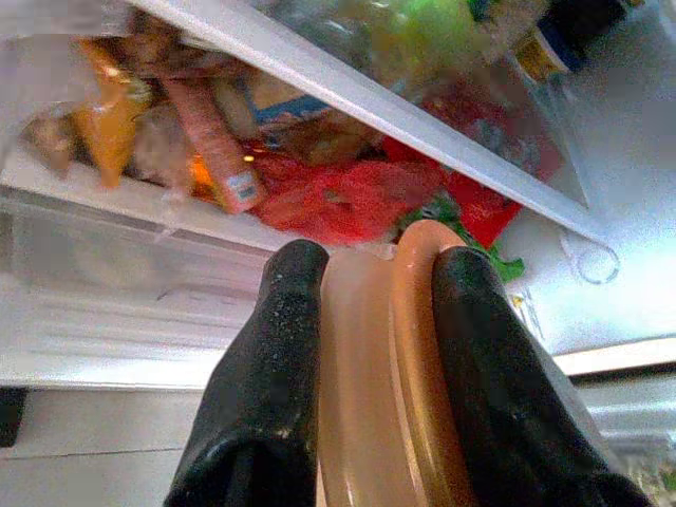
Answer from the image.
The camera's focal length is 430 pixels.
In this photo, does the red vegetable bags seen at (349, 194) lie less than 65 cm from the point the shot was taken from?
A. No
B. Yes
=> B. Yes
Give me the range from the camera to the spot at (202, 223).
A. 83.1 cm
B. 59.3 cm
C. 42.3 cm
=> C. 42.3 cm
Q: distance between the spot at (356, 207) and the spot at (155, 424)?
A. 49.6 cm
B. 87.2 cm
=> A. 49.6 cm
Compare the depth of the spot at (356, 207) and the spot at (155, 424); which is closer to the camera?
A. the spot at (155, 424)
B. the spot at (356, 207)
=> B. the spot at (356, 207)
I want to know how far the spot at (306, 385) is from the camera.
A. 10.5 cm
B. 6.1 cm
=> B. 6.1 cm
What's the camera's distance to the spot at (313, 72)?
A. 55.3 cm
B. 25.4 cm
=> B. 25.4 cm
